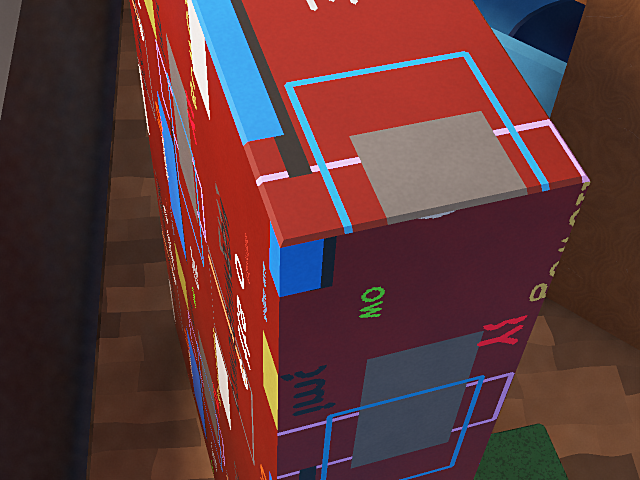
distance camera the surface at (621, 320)
(1) 232 millimetres
(2) 477 millimetres
(3) 113 millimetres
(4) 980 millimetres
(2)
distance camera the surface at (201, 418)
(1) 181 millimetres
(2) 430 millimetres
(3) 118 millimetres
(4) 279 millimetres
(2)
distance camera the surface at (603, 149)
(1) 414 millimetres
(2) 728 millimetres
(1)
distance camera the surface at (184, 106)
(1) 112 millimetres
(2) 55 millimetres
(3) 463 millimetres
(4) 228 millimetres
(4)
distance camera the surface at (131, 30)
(1) 1121 millimetres
(2) 629 millimetres
(2)
distance camera the surface at (238, 478)
(1) 454 millimetres
(2) 302 millimetres
(2)
How far away does the surface at (565, 92) sit from the point where this was shot?
(1) 268 millimetres
(2) 408 millimetres
(3) 619 millimetres
(4) 939 millimetres
(2)
